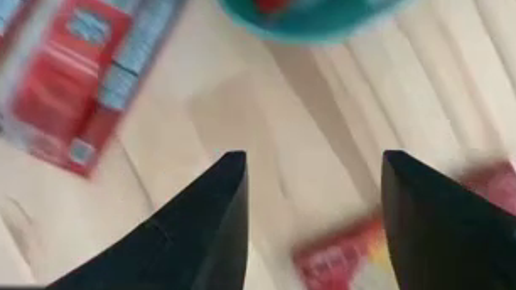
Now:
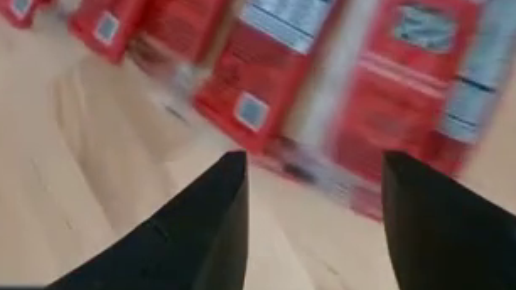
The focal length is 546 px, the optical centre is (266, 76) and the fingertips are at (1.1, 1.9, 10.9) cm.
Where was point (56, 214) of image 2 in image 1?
out of view
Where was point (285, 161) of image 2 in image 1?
out of view
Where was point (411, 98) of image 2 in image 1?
[78, 75]
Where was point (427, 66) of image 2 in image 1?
[89, 54]
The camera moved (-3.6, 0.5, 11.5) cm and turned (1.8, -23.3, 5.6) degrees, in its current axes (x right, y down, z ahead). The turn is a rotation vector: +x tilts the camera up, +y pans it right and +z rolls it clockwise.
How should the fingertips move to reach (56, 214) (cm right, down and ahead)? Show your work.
Same point in image 1: out of view, so can't triangulate
Depth ≈ 32.8 cm
Right of the camera = (x − centre x) × depth ÷ focal length = (56 − 266) × 32.8 ÷ 546 = -12.6 cm
Down from the camera = (y − centre y) × depth ÷ focal length = (214 − 76) × 32.8 ÷ 546 = 8.3 cm
From the fingertips = (right, down, depth) − fingertips = (-12.6, 8.3, 32.8) − (1.1, 1.9, 10.9) = (-13.7, 6.4, 21.9) cm
If I closed now, would that point be between the fingertips? no
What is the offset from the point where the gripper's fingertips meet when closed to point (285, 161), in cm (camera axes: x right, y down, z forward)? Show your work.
Same point in image 1: out of view, so can't triangulate
Depth ≈ 26.0 cm
Right of the camera = (x − centre x) × depth ÷ focal length = (285 − 266) × 26.0 ÷ 546 = 0.9 cm
Down from the camera = (y − centre y) × depth ÷ focal length = (161 − 76) × 26.0 ÷ 546 = 4.0 cm
From the fingertips = (right, down, depth) − fingertips = (0.9, 4.0, 26.0) − (1.1, 1.9, 10.9) = (-0.2, 2.1, 15.1) cm
If I closed now, would that point be between the fingertips? no
